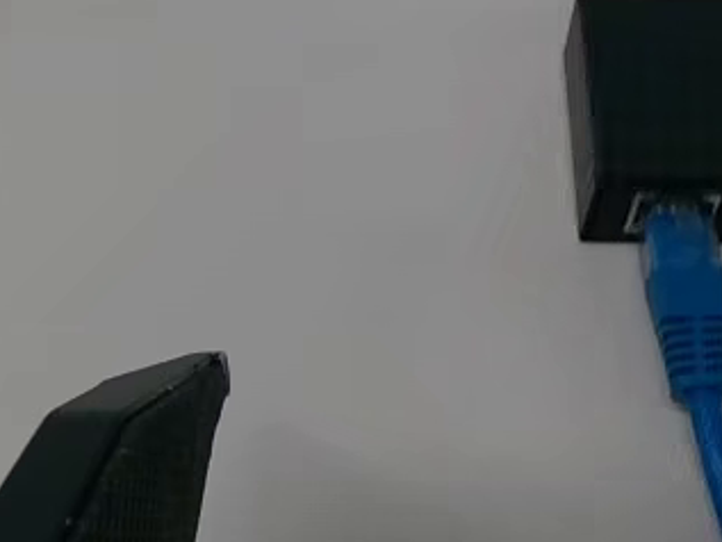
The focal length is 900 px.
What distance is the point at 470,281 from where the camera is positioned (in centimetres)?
15.8

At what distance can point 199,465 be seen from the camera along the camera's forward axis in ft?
0.309

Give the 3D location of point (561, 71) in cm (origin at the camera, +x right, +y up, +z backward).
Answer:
(4.0, 4.0, -17.9)

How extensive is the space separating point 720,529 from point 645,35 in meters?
0.084

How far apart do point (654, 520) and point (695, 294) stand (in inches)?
1.39

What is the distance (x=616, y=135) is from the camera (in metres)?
0.143

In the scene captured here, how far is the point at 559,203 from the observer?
0.537 ft

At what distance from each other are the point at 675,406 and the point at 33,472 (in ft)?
0.343

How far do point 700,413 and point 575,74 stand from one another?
6.6 centimetres

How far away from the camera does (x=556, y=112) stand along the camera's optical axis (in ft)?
0.572

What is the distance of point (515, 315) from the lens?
0.154 metres

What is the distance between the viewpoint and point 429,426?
0.472ft

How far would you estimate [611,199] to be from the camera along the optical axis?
14.4 centimetres

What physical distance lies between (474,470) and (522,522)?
1.1cm

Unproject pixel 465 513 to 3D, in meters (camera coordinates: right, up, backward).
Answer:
(0.016, -0.037, -0.135)

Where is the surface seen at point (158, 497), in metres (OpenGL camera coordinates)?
(-0.018, -0.020, -0.080)

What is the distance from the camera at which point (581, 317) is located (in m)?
0.152
